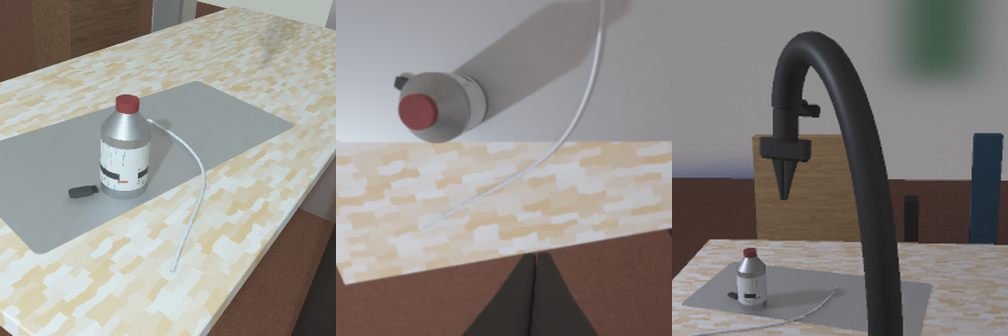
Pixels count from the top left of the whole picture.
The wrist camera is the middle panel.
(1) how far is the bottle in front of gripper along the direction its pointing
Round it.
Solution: about 17 centimetres
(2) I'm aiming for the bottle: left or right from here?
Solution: left
